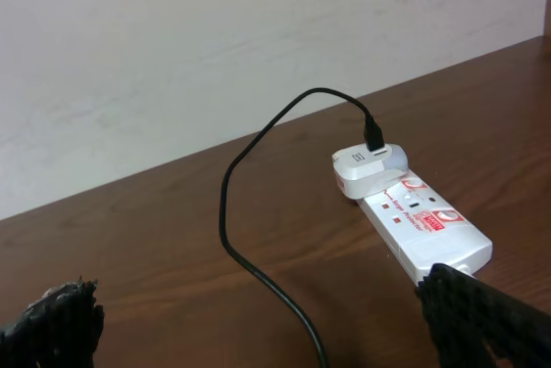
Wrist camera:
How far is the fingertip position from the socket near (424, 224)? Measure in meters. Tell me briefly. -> The gap from the gripper tips to the socket near (424, 224) is around 0.239 metres.
